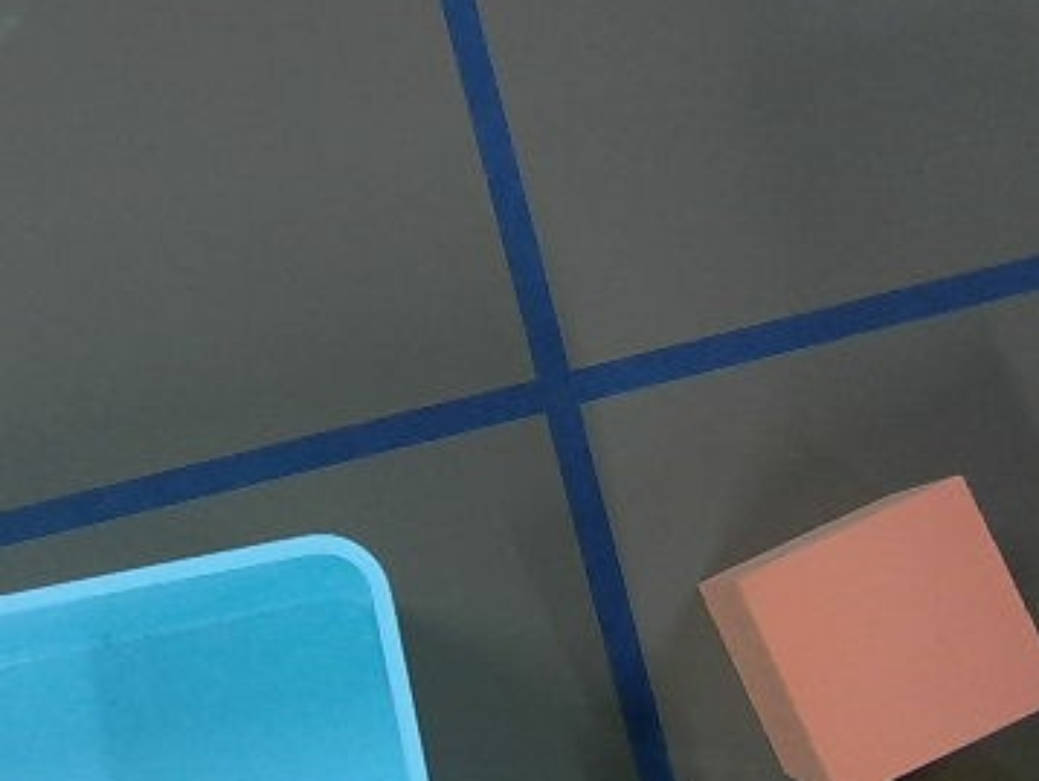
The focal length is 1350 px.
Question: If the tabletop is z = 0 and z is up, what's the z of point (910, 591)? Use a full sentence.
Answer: Point (910, 591) is 2.3 inches above the tabletop.

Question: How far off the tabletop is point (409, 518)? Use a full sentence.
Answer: Relative to the tabletop, the height of point (409, 518) is 0.0 inches.

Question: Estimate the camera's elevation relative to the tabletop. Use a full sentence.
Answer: The lens's height over the tabletop is 15.4 inches.

